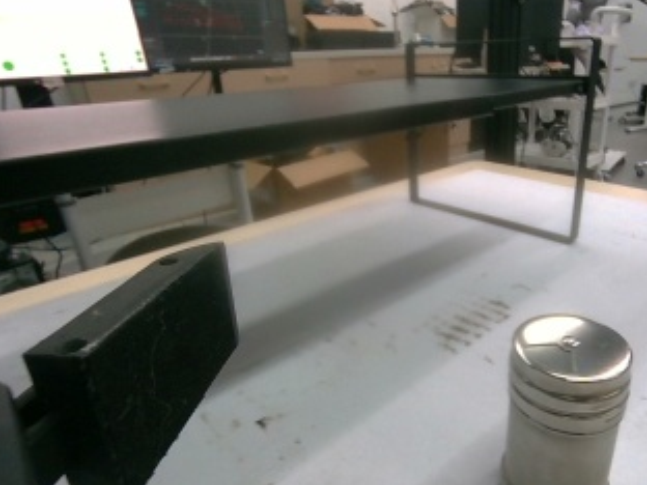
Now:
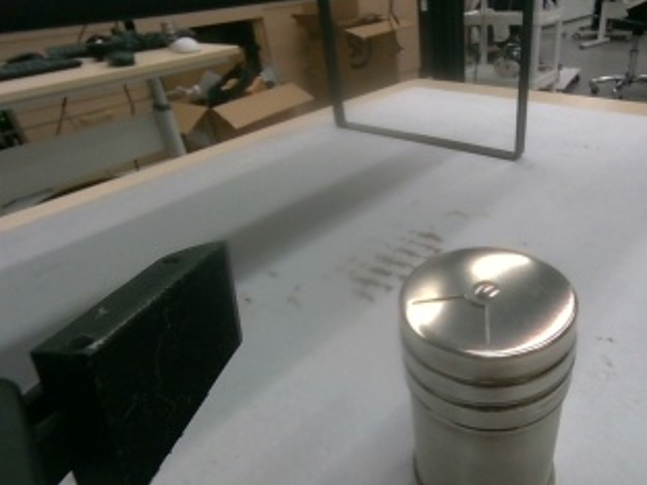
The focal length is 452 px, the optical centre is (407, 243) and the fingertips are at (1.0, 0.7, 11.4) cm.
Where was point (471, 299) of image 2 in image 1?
[561, 346]
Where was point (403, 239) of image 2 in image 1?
[476, 304]
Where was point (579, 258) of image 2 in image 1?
[628, 332]
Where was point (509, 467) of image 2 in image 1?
[580, 466]
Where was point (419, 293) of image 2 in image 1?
[525, 340]
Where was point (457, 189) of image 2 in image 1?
[520, 265]
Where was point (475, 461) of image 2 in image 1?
[557, 458]
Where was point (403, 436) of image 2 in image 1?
[490, 452]
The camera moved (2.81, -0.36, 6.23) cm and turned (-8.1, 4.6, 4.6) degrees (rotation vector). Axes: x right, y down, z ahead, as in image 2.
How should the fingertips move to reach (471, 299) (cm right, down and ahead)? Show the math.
Match in image 1: (561, 346)
Lens distortion: small
Corrected for the turn = (561, 346) rotated by (8.1, -4.6, -4.6) degrees = (524, 268)
Shift in x = 524 − 471 = 53 px
Pixels from centre = 524 − 407 = 117 px
Depth = (focal length × move right − pixels from centre × move ahead) ÷ shift = (452 × 2.81 − 117 × 6.23) ÷ 53 = (1270.12 − 728.91) ÷ 53 = 541.21 ÷ 53 = 10.2 cm
Right of the camera = (x − centre x) × depth ÷ focal length = (471 − 407) × 10.2 ÷ 452 = 1.4 cm
Down from the camera = (y − centre y) × depth ÷ focal length = (299 − 243) × 10.2 ÷ 452 = 1.3 cm
Offset = (right, down, depth) − fingertips = (1.4, 1.3, 10.2) − (1.0, 0.7, 11.4) = (0.4, 0.6, -1.2) cm
Between the fingers? yes
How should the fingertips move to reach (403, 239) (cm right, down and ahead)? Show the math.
Match in image 1: (476, 304)
Lens distortion: small
Corrected for the turn = (476, 304) rotated by (8.1, -4.6, -4.6) degrees = (441, 235)
Shift in x = 441 − 403 = 38 px
Pixels from centre = 441 − 407 = 34 px
Depth = (focal length × move right − pixels from centre × move ahead) ÷ shift = (452 × 2.81 − 34 × 6.23) ÷ 38 = (1270.12 − 211.82) ÷ 38 = 1058.3 ÷ 38 = 27.8 cm
Right of the camera = (x − centre x) × depth ÷ focal length = (403 − 407) × 27.8 ÷ 452 = -0.2 cm
Down from the camera = (y − centre y) × depth ÷ focal length = (239 − 243) × 27.8 ÷ 452 = -0.2 cm
Offset = (right, down, depth) − fingertips = (-0.2, -0.2, 27.8) − (1.0, 0.7, 11.4) = (-1.2, -0.9, 16.4) cm
Between the fingers? no
